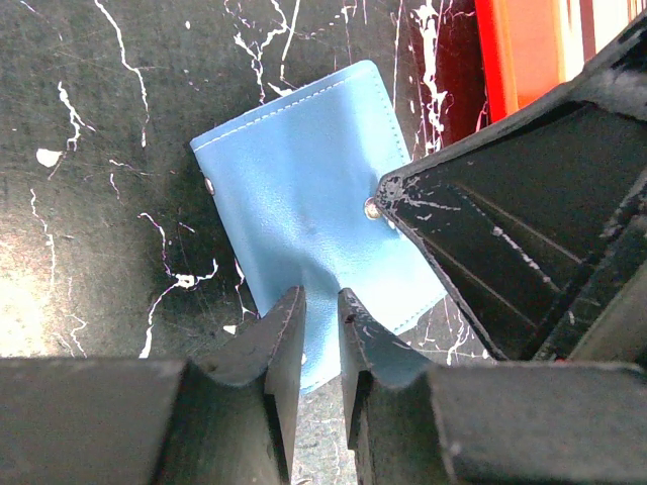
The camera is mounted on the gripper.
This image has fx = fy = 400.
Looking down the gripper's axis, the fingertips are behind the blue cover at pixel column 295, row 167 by 1.1 inches.
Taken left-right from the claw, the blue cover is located 0.3 inches to the left.
